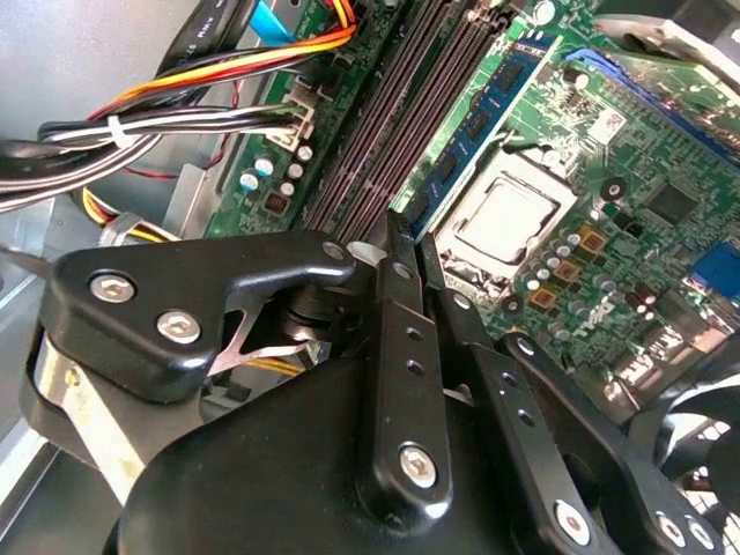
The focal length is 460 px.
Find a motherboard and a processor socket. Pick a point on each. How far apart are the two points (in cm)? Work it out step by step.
Motherboard: at (556, 138), depth ~ 19.6 cm
Processor socket: at (515, 202), depth ~ 20.6 cm
Gap in the image plane ~ 3.0 cm
Depth gap = 20.6 - 19.6 = 1.0 cm
Total distance = sqrt(gap in the image plane**2 + depth gap**2) = sqrt(3.0**2 + 1.0**2) = 3.2 cm
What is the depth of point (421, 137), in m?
0.19
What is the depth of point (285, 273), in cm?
10.1
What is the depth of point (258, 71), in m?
0.14
